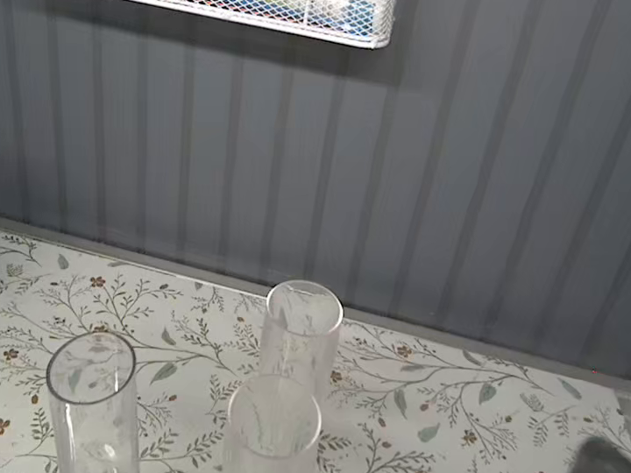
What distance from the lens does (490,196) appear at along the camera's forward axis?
26.04 inches

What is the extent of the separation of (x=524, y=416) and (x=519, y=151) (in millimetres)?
259

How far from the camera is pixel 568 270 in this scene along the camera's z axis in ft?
2.283

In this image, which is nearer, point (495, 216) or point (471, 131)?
point (471, 131)

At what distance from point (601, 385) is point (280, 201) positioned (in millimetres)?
419

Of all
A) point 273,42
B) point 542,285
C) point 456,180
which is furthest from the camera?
point 542,285

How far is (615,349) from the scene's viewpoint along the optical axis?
744 mm

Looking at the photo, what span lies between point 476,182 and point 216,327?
12.91 inches

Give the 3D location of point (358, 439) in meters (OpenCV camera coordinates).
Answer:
(0.038, 0.178, 0.612)

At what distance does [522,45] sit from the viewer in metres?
0.566

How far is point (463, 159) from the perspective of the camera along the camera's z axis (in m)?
0.642

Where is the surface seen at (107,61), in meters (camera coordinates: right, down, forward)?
(-0.244, -0.192, 0.652)

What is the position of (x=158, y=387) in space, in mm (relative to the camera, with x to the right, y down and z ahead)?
(-161, 138, 618)

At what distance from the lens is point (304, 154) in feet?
2.206

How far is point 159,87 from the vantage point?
65.7cm

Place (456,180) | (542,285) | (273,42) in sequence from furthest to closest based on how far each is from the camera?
1. (542,285)
2. (456,180)
3. (273,42)

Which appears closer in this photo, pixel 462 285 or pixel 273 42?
pixel 273 42

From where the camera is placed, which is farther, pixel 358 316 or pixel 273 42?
pixel 358 316

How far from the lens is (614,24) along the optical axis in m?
0.542

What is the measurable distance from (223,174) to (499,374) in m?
0.381

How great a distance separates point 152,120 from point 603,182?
502 mm

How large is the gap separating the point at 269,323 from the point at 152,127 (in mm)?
361

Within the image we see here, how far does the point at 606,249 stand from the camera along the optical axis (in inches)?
26.47
